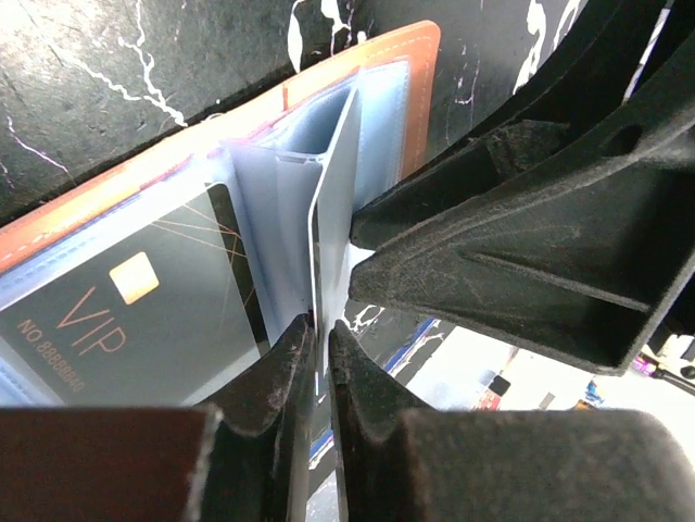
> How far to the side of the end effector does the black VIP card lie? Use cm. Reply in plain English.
Something like 4.5 cm to the left.
